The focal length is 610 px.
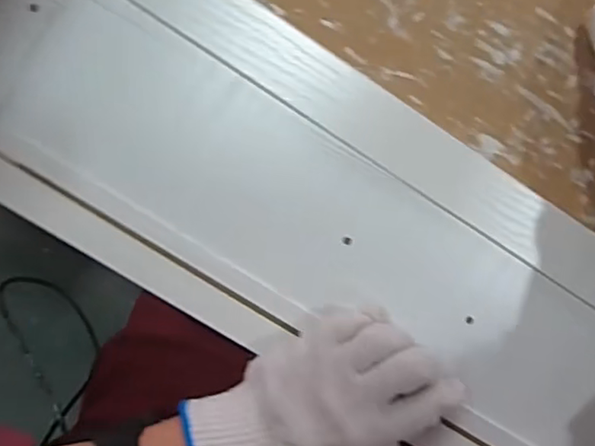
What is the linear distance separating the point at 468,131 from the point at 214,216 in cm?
16.7

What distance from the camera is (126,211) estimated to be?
37.6 cm

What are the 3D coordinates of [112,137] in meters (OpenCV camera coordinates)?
(-0.107, -0.048, 0.375)

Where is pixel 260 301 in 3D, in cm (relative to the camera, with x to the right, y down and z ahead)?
(-2.2, 5.0, 37.8)

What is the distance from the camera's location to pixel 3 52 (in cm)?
37.0

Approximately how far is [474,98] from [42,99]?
0.841 feet

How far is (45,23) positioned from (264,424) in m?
0.257

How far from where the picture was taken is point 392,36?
38.4 centimetres

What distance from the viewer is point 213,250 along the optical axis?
1.246 feet

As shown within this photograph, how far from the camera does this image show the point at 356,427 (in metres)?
0.332

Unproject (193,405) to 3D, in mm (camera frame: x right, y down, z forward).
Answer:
(-59, 105, 346)

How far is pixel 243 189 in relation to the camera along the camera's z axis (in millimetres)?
380

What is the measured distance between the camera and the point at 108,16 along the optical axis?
37.2 centimetres

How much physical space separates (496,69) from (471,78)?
0.016 meters

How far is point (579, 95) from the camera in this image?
383 mm

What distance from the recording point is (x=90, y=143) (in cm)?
37.5

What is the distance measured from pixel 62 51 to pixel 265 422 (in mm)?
239

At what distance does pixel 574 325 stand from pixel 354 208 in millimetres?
162
